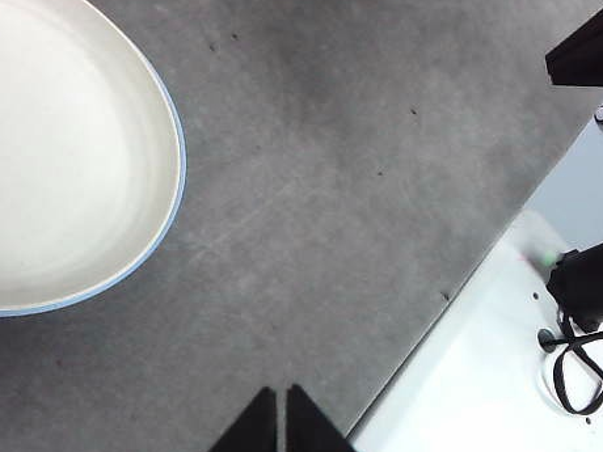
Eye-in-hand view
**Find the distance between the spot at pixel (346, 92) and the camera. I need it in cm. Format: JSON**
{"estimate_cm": 48}

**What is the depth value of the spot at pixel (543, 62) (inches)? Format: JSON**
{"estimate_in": 26}

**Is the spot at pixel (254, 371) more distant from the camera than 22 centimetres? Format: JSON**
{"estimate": true}

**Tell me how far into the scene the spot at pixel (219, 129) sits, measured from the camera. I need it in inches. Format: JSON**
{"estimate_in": 16}

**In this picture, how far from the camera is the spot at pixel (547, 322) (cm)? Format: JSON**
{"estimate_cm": 50}

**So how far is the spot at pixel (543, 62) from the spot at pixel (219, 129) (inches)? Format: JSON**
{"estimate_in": 16}

